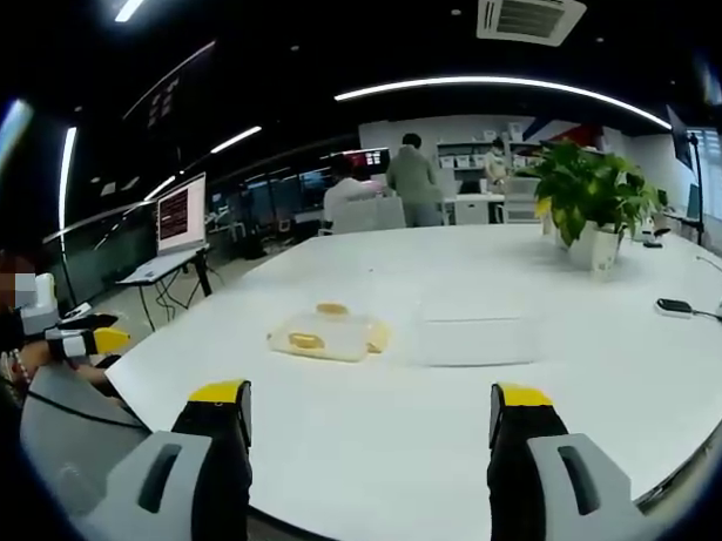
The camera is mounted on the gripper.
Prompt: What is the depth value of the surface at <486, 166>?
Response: 3815 mm

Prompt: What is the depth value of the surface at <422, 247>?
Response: 838 mm

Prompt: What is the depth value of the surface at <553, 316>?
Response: 318 mm

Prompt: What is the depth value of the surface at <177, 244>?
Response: 732 mm

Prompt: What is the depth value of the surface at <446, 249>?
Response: 777 mm

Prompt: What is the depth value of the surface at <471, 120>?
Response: 4669 mm

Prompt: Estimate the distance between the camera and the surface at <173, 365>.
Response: 342 mm

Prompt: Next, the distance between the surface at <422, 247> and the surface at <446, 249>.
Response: 93 mm

